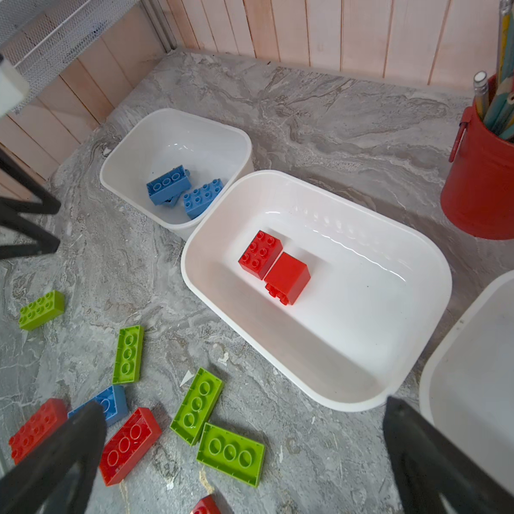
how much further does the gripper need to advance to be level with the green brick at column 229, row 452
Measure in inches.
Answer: 4.2 inches
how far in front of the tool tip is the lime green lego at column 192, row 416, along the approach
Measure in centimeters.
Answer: 13.8 centimeters
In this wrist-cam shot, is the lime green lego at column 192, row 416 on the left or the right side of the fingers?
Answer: left
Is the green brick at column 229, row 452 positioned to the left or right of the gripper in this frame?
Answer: left
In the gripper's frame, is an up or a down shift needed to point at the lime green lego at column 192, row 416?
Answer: down
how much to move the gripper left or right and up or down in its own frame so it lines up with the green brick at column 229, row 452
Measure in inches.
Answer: 0.7 inches left; 7.8 inches down
